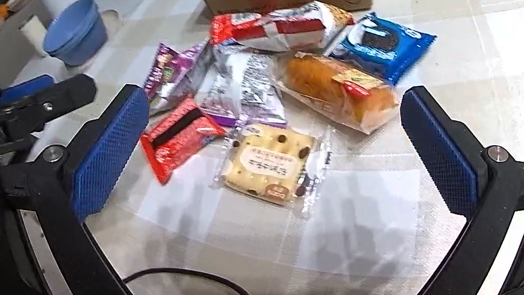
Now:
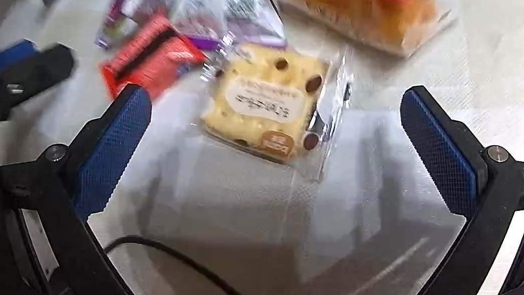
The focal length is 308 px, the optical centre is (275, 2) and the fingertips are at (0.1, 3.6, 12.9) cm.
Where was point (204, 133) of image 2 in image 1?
[224, 186]
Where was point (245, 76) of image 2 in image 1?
[255, 146]
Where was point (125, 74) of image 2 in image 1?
[161, 142]
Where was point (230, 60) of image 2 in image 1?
[244, 135]
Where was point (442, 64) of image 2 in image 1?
[398, 138]
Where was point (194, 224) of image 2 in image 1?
[213, 251]
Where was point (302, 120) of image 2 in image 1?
[295, 177]
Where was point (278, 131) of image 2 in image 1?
[278, 184]
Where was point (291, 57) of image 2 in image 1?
[289, 133]
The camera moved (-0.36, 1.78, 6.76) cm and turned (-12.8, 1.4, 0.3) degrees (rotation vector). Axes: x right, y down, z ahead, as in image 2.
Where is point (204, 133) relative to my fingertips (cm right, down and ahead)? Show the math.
Match in image 1: (224, 186)
Lens distortion: too large to triangulate
Depth by eye ≈ 16.8 cm
Right of the camera ≈ -4.2 cm
Down from the camera ≈ 7.7 cm
Offset = (right, down, depth) − fingertips = (-4.2, 7.7, 16.8) − (0.1, 3.6, 12.9) = (-4.3, 4.1, 3.9) cm
Would the fingertips close on that exact spot? no
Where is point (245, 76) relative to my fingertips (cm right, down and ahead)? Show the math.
Match in image 1: (255, 146)
Lens distortion: too large to triangulate
Depth by eye ≈ 16.3 cm
Right of the camera = (x − centre x) × depth ÷ focal length = (245 − 275) × 16.3 ÷ 308 = -1.6 cm
Down from the camera = (y − centre y) × depth ÷ focal length = (76 − 2) × 16.3 ÷ 308 = 3.9 cm
Offset = (right, down, depth) − fingertips = (-1.6, 3.9, 16.3) − (0.1, 3.6, 12.9) = (-1.7, 0.3, 3.4) cm
Would the fingertips close on that exact spot? no
